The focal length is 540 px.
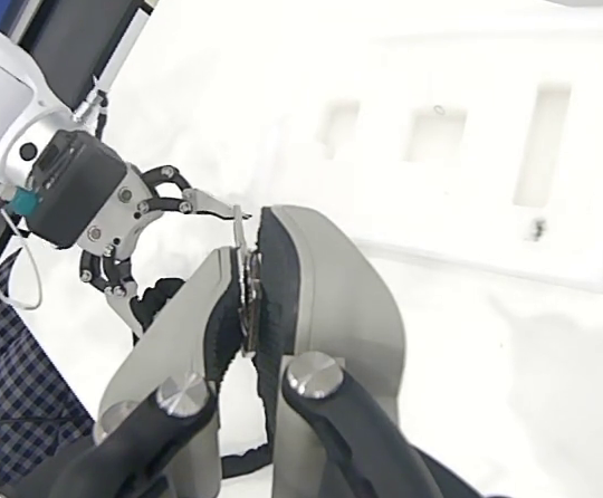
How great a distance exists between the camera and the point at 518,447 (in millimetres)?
404

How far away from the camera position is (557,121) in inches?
16.29

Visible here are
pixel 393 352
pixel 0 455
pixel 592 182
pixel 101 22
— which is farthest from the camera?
pixel 101 22

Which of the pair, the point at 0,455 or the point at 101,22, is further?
the point at 101,22

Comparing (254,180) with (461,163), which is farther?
(254,180)

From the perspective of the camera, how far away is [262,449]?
48.5 cm

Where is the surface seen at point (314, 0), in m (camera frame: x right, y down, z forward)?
(0.012, -0.266, 0.566)

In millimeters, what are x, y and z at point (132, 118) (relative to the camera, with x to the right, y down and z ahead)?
(-226, -172, 688)

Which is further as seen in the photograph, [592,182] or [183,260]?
[183,260]

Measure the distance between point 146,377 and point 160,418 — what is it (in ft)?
0.044

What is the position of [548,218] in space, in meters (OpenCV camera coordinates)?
(0.180, -0.023, 0.399)

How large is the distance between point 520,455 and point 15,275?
67.4 centimetres

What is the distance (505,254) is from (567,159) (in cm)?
8.4

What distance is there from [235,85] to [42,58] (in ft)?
2.724

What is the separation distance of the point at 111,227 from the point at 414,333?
26.5cm

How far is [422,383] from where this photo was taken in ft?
1.467

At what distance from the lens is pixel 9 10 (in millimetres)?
1811

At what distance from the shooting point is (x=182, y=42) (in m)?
0.666

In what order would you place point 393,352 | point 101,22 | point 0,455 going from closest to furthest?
point 393,352
point 0,455
point 101,22

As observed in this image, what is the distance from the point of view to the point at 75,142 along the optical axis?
323 mm

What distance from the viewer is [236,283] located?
0.382ft

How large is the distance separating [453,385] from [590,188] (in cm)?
18.2

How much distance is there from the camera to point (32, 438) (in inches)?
29.65
